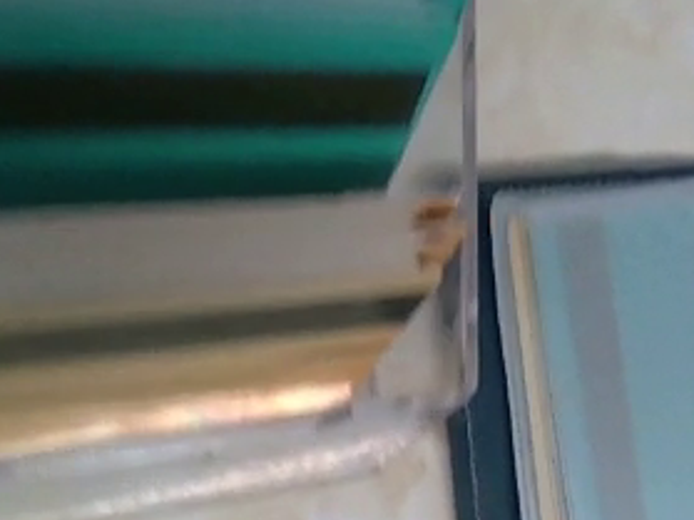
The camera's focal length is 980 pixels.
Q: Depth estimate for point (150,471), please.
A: Estimated at 18.7 cm.
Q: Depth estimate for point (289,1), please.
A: Estimated at 13.7 cm.
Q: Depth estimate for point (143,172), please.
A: Estimated at 14.7 cm.
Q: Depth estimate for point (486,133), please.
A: Estimated at 22.4 cm.
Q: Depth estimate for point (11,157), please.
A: Estimated at 13.8 cm.
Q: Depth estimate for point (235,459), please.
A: Estimated at 19.4 cm.
